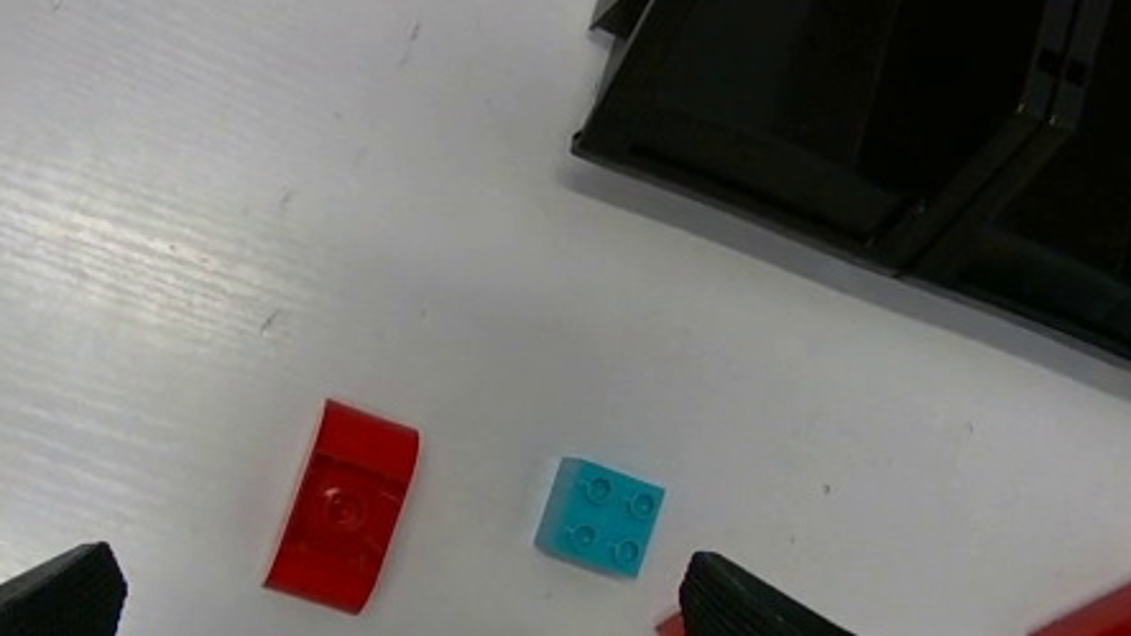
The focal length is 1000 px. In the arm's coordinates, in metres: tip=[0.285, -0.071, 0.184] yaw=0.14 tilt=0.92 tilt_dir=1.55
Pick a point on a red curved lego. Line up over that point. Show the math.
Red curved lego: at (343, 504)
Where the gripper would land: (309, 518)
Offset right in the picture ≈ 0.010 m
Offset up in the picture ≈ 0.004 m
Picture right, in the arm's axes = (cos(yaw), sin(yaw)) = (cos(0.14), sin(0.14)) = (0.990, 0.140)
Picture up, in the arm's axes = (-sin(yaw), cos(yaw)) = (-0.140, 0.990)
Move = offset right × picture right + offset up × picture up = 0.010 × (0.990, 0.140) + 0.004 × (-0.140, 0.990) = (0.009, 0.005) m
Goal = tip + move = (0.285, -0.071) + (0.009, 0.005) = (0.294, -0.066) m
Distance to move = √(0.009² + 0.005²) = 0.010 m
Lined up to begin with (within 0.02 m)? 0.010 < 0.02, so yes
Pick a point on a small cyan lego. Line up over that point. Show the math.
Small cyan lego: at (601, 517)
Where the gripper would land: (309, 518)
Offset right in the picture ≈ 0.093 m
Offset up in the picture ≈ 0.000 m
Picture right, in the arm's axes = (cos(yaw), sin(yaw)) = (cos(0.14), sin(0.14)) = (0.990, 0.140)
Picture up, in the arm's axes = (-sin(yaw), cos(yaw)) = (-0.140, 0.990)
Move = offset right × picture right + offset up × picture up = 0.093 × (0.990, 0.140) + 0.000 × (-0.140, 0.990) = (0.092, 0.013) m
Goal = tip + move = (0.285, -0.071) + (0.092, 0.013) = (0.377, -0.058) m
Distance to move = √(0.092² + 0.013²) = 0.093 m
Lined up to begin with (within 0.02 m)? 0.093 ≥ 0.02, so no
